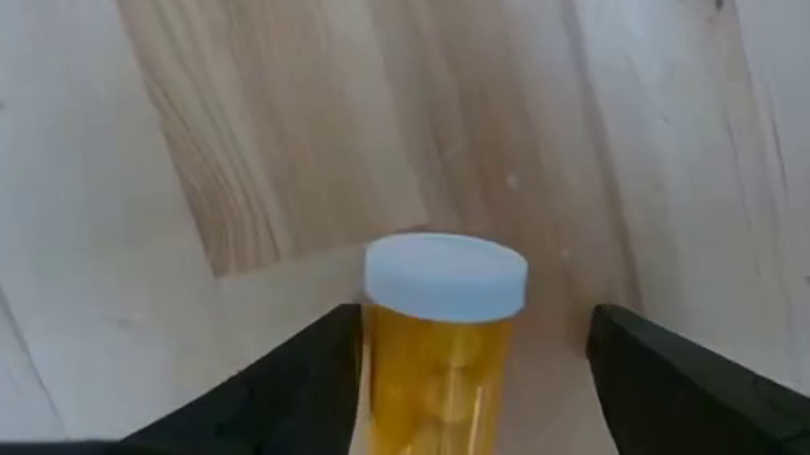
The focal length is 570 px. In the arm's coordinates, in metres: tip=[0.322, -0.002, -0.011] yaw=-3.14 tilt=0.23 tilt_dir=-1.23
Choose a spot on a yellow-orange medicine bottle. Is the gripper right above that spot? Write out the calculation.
Yellow-orange medicine bottle: pixel (443, 278)
Where the gripper would land: (483, 325)
Error right in the image ~ -0.007 m
Error up in the image ~ 0.011 m
Image right, in the arm's axes = (cos(yaw), sin(yaw)) = (cos(-3.14), sin(-3.14)) = (-1.000, -0.002)
Image up, in the arm's axes = (-sin(yaw), cos(yaw)) = (0.002, -1.000)
Move = error right * image right + error up * image up = -0.007 * (-1.000, -0.002) + 0.011 * (0.002, -1.000) = (0.007, -0.011) m
Goal = tip + move = (0.322, -0.002) + (0.007, -0.011) = (0.329, -0.013) m
Length of the move = sqrt(0.007**2 + (-0.011)**2) = 0.013 m
Lined up (within 0.02 m)? 0.013 < 0.02, so yes
